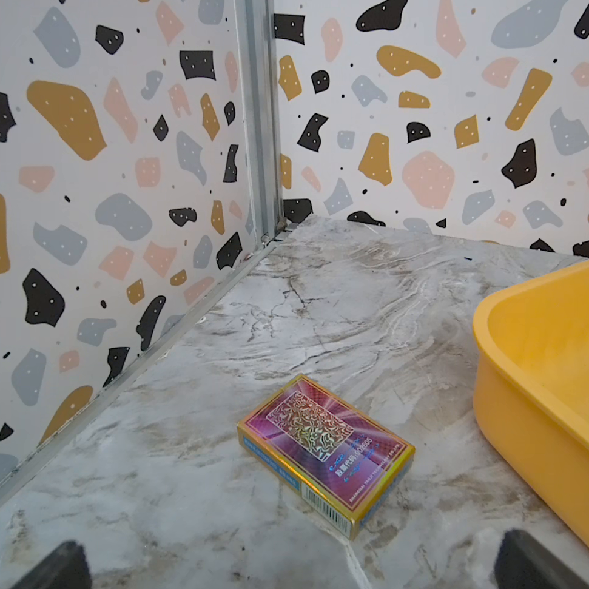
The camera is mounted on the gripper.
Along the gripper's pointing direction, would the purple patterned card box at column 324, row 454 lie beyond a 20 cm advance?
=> no
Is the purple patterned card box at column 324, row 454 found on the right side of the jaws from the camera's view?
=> yes
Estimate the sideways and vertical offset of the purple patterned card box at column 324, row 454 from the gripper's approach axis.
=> right 2.2 cm and down 7.6 cm
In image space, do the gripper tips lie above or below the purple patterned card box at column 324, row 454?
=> below
